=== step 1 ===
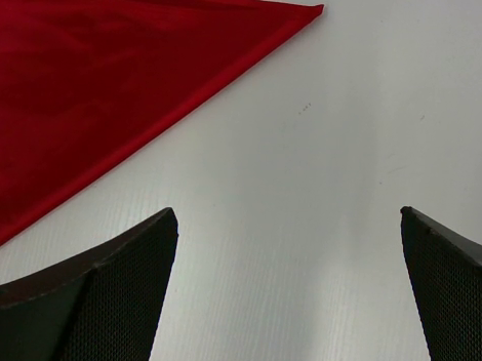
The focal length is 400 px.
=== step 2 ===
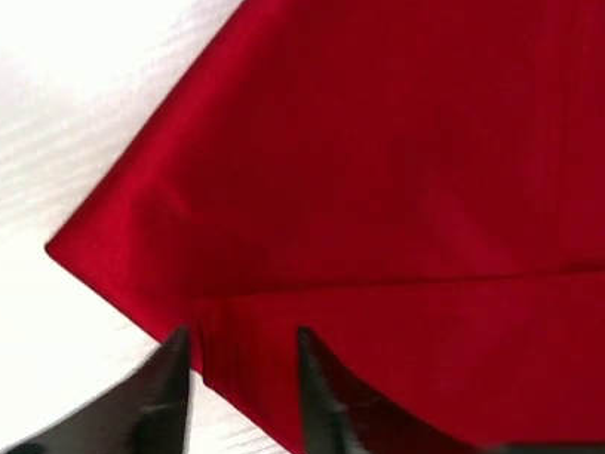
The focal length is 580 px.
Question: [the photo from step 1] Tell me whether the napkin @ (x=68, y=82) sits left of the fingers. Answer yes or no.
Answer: Yes

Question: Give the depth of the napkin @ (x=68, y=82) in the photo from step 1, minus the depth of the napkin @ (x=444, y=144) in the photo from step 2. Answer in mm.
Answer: 204

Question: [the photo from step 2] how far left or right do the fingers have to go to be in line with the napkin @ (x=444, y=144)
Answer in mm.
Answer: 58 right

